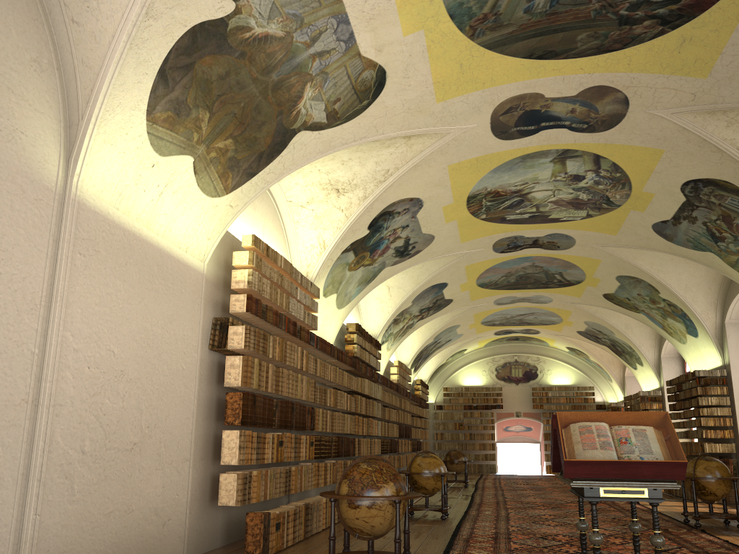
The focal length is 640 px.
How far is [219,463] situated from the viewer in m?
10.0

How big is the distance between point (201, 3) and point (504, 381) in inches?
1316

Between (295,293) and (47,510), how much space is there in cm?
665

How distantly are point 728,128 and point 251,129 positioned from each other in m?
8.34

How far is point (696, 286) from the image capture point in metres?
19.2

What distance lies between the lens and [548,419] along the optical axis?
1411 inches

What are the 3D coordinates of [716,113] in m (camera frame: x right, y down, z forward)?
(5.94, -3.01, 10.94)

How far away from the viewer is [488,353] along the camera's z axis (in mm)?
38165

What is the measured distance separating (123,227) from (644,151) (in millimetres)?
10070

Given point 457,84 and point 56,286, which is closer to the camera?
point 56,286

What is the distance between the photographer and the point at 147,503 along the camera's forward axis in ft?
25.5

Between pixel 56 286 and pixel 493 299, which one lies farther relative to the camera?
pixel 493 299

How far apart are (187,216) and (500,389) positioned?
30.4 m

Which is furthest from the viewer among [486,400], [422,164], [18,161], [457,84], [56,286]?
[486,400]

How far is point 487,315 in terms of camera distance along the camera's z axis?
2933 cm

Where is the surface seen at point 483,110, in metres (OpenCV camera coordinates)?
(2.02, -3.20, 11.38)

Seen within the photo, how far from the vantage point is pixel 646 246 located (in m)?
17.5

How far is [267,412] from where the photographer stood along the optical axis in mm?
10375

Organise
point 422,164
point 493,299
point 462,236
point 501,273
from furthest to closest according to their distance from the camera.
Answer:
1. point 493,299
2. point 501,273
3. point 462,236
4. point 422,164

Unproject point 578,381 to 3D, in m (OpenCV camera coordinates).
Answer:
(12.02, 5.27, 36.82)

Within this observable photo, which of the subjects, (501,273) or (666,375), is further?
(666,375)

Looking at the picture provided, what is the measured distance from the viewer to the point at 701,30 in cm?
904

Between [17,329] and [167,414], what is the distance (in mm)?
2829
